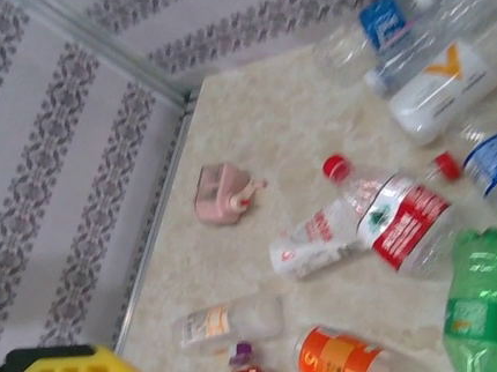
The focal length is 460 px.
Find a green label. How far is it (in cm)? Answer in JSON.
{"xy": [472, 319], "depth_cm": 37.7}
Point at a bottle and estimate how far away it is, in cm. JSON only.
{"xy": [484, 296], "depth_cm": 38.0}
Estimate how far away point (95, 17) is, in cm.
79.5
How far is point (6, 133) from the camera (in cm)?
73.7
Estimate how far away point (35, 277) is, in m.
0.775
